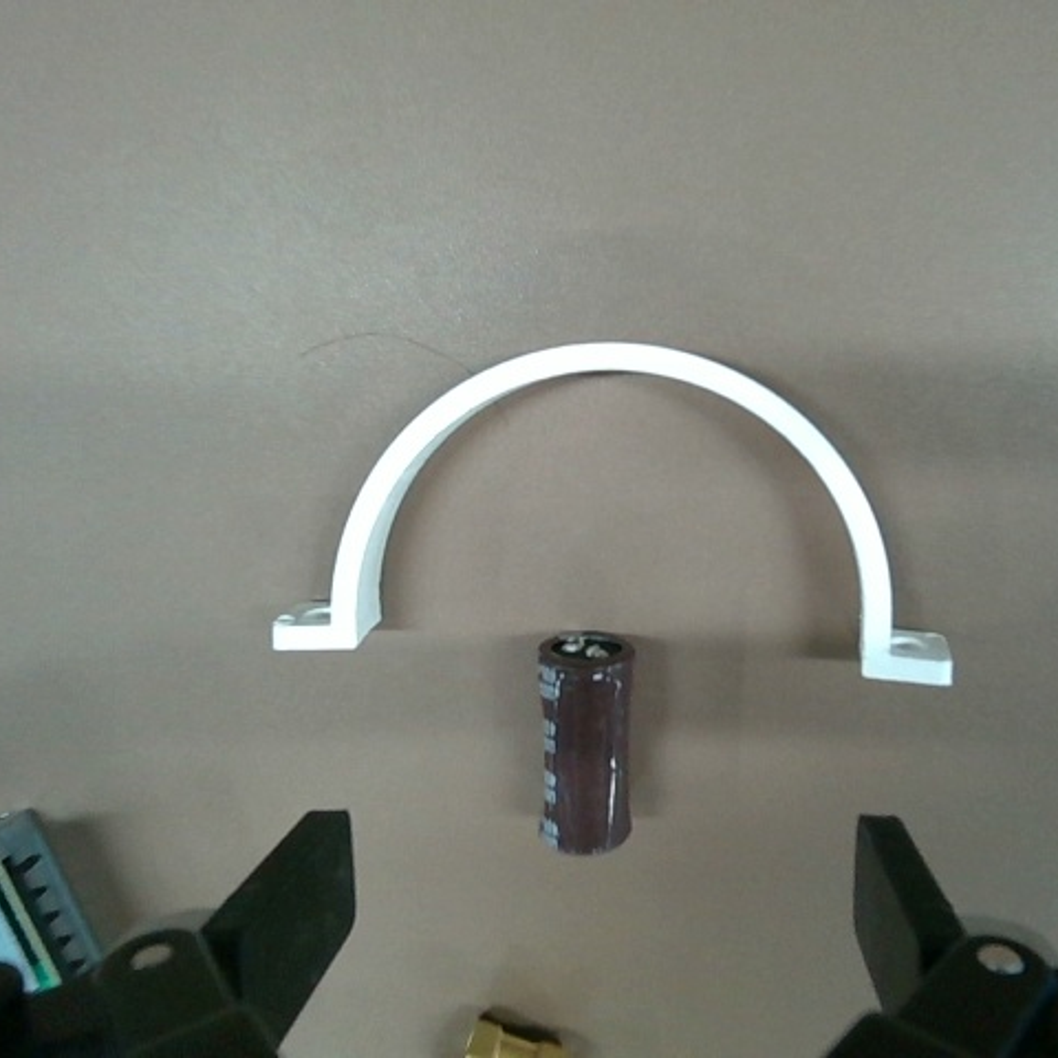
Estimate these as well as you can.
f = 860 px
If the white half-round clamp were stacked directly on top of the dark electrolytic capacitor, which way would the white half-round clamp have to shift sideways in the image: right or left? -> right
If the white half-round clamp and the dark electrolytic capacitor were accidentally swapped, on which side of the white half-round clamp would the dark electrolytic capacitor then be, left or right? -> left
